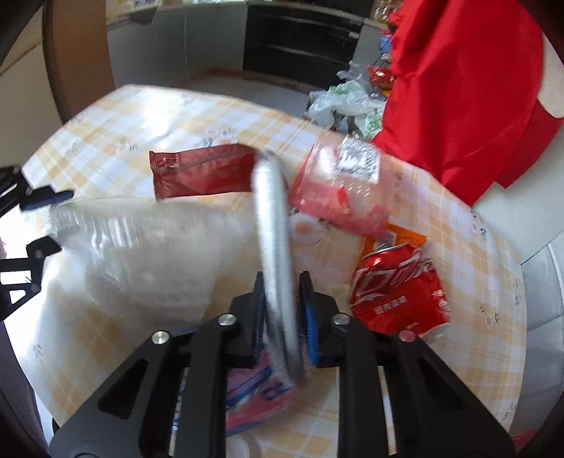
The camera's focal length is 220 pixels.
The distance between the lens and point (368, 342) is 62 millimetres.
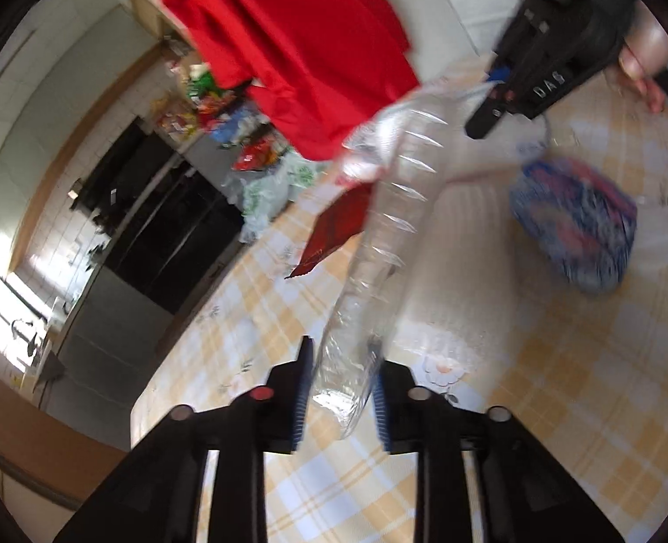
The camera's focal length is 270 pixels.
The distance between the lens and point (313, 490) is 141 millimetres.
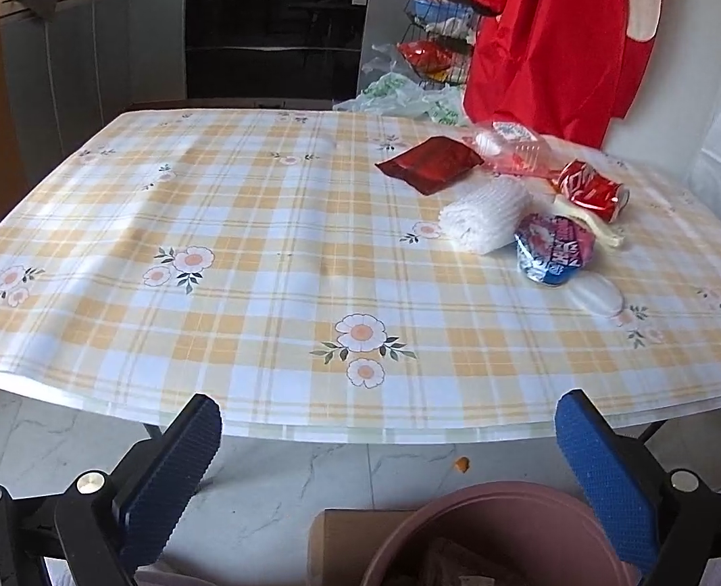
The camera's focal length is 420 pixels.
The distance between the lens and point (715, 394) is 291 millimetres.
